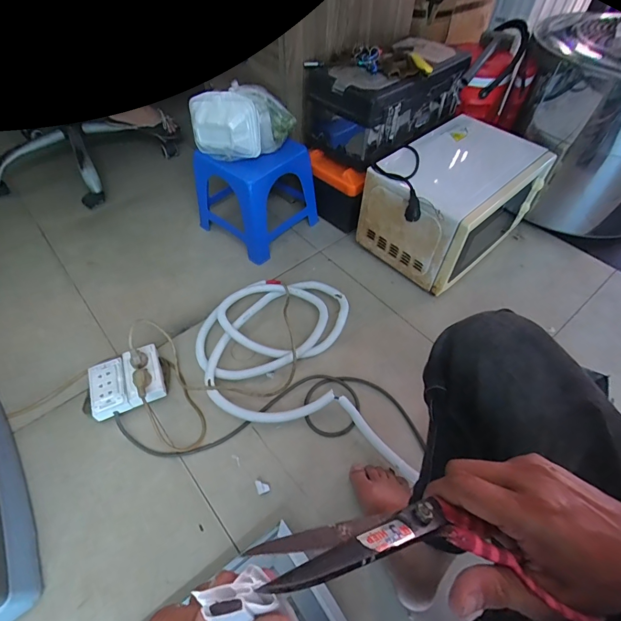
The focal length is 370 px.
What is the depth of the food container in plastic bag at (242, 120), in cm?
93.9
